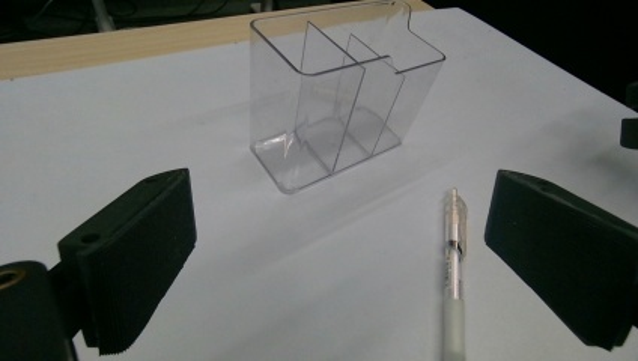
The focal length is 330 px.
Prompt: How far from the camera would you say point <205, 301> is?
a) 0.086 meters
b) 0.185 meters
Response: b

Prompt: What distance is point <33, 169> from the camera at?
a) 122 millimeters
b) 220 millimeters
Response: b

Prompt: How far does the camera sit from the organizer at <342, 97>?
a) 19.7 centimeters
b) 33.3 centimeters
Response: a

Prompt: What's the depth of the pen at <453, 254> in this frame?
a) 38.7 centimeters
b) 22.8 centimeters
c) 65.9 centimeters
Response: b

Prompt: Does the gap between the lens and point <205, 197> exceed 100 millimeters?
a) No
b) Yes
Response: b

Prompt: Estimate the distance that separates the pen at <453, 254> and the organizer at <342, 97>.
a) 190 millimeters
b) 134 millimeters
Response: b

